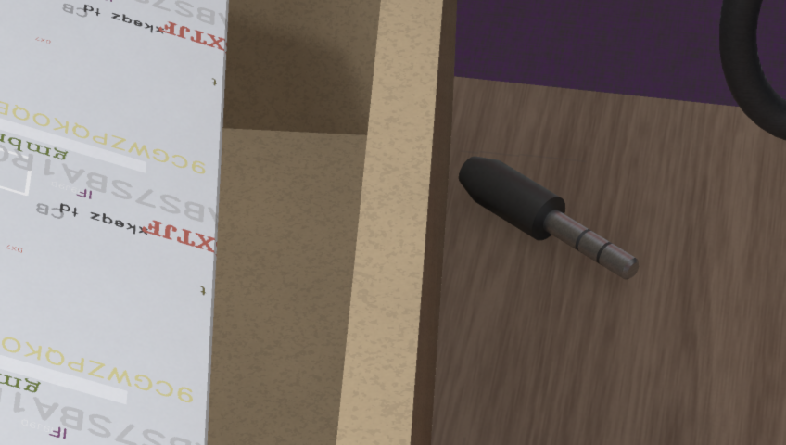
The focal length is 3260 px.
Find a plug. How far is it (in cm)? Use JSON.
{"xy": [538, 211], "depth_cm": 85.7}
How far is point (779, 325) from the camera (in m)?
0.840
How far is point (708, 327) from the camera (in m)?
0.838
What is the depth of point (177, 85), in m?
0.688
